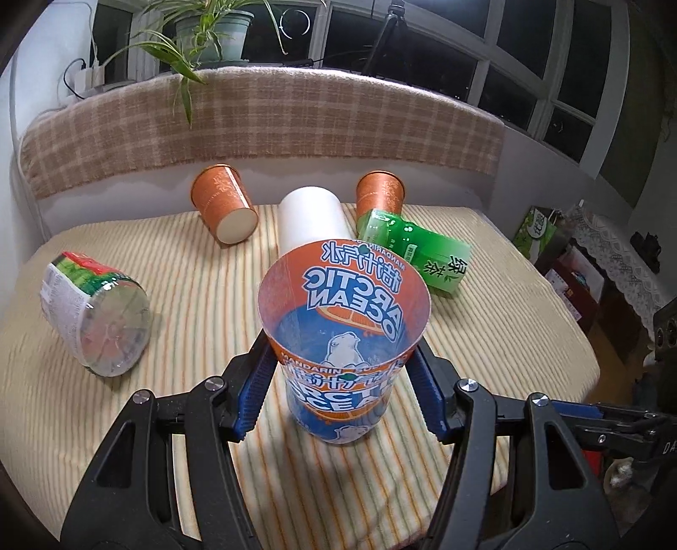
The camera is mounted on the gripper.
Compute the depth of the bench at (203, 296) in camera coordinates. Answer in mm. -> Approximately 224 mm
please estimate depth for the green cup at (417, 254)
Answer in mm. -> Approximately 251 mm
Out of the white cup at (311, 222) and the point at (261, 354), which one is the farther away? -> The white cup at (311, 222)
